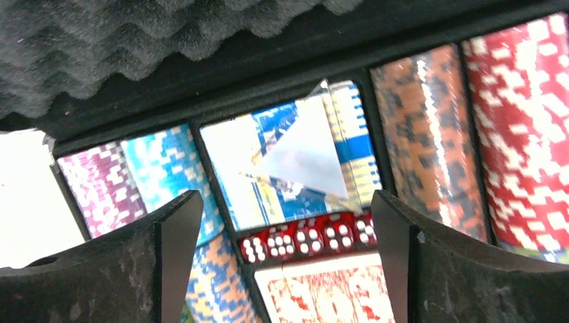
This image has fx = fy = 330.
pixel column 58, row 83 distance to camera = 6.7in.
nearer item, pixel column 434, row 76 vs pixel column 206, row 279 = Pixel column 434, row 76.
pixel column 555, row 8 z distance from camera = 5.0in.
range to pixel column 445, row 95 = 5.6in.
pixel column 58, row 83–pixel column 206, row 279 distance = 5.2in.
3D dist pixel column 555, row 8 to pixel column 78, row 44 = 7.4in.
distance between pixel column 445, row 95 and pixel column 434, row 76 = 0.4in.
